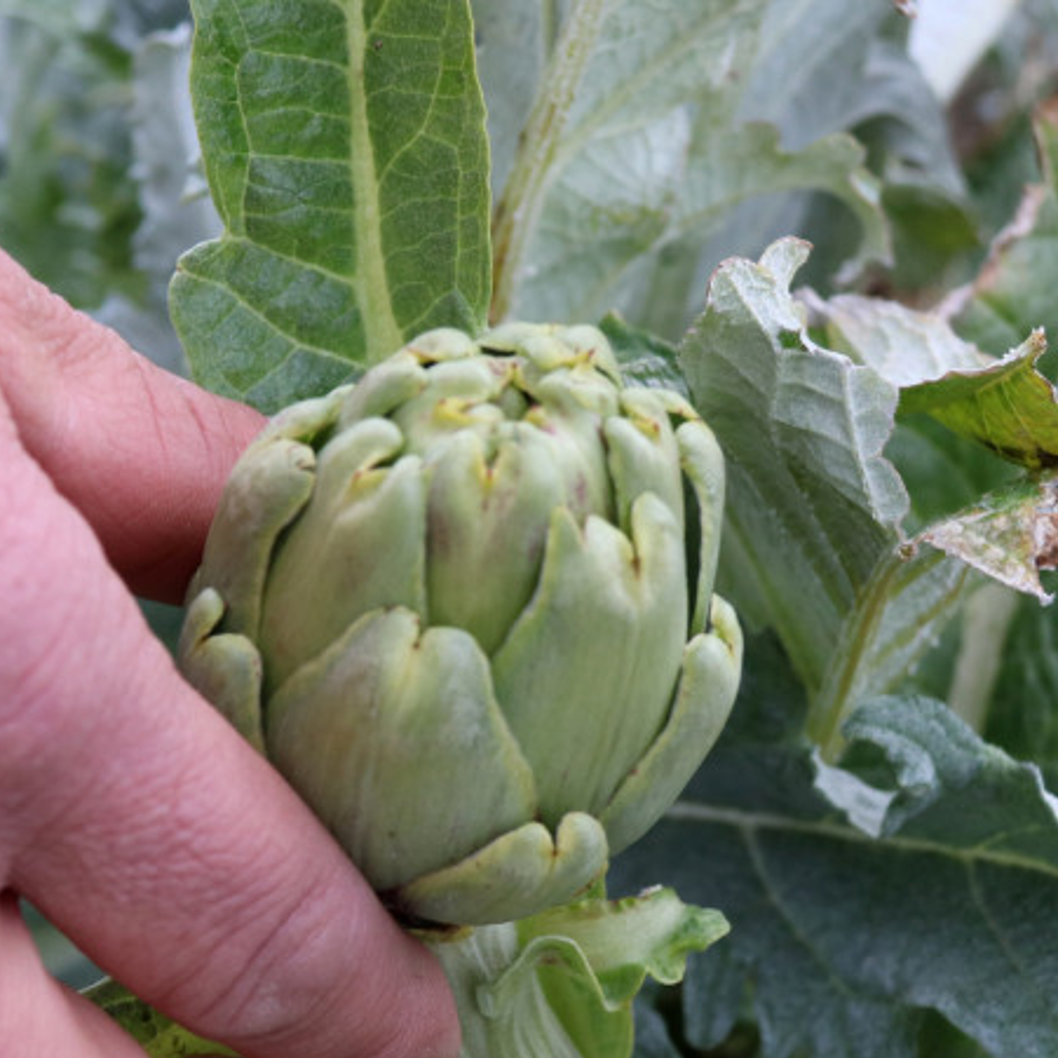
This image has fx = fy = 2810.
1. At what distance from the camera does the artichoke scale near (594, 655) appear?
28 centimeters
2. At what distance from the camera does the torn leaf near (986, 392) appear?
33 centimeters
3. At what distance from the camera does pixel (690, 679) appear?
29 centimeters
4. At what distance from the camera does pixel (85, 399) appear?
32 centimeters
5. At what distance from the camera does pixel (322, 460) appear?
29 centimeters
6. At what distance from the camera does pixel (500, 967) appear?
33 centimeters
